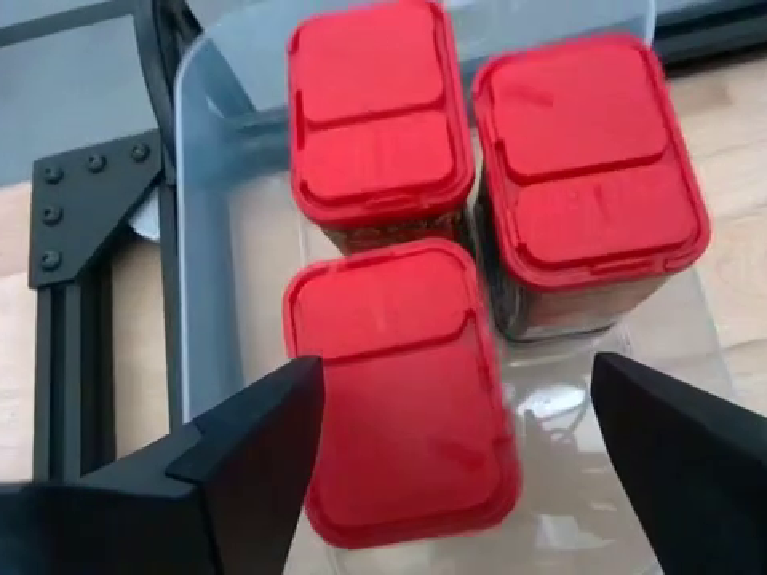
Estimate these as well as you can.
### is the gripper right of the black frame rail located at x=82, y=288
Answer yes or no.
Yes

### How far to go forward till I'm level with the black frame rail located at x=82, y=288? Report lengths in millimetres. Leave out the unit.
101

